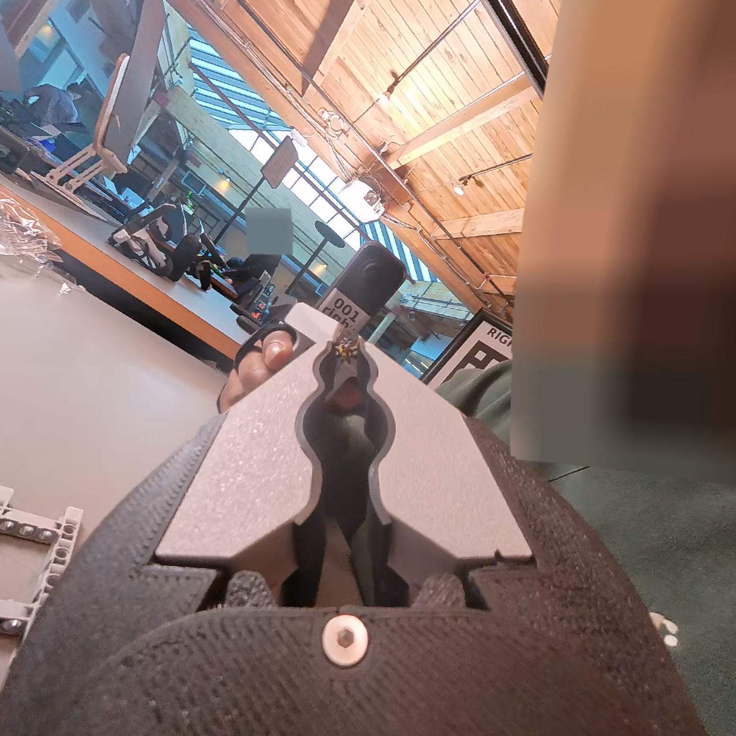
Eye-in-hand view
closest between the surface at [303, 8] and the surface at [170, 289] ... the surface at [170, 289]
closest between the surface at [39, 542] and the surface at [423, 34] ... the surface at [39, 542]
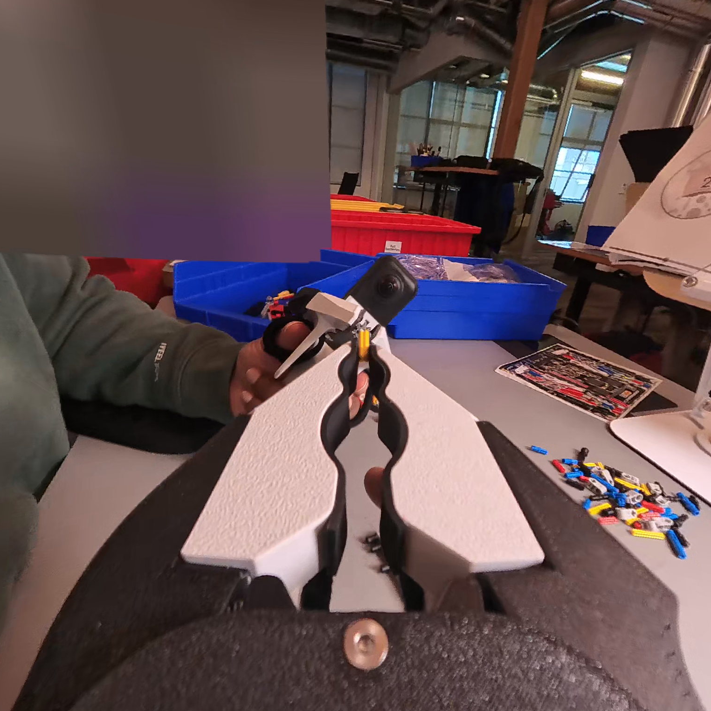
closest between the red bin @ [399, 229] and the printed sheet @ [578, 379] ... the printed sheet
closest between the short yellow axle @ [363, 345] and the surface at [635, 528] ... the short yellow axle @ [363, 345]
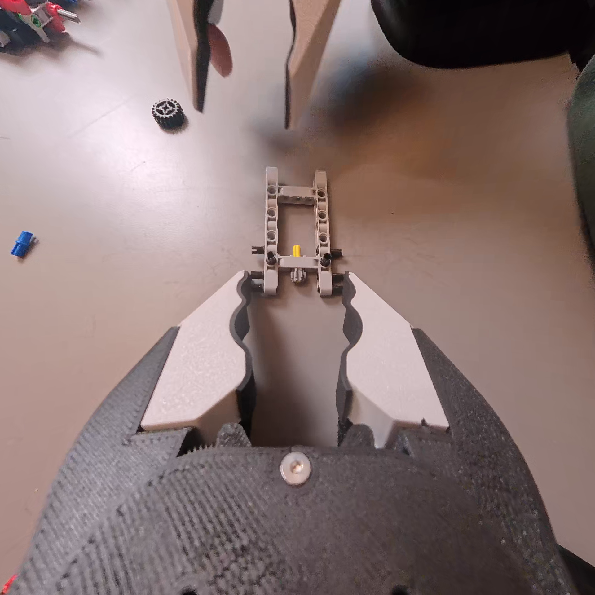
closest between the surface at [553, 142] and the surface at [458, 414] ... the surface at [458, 414]
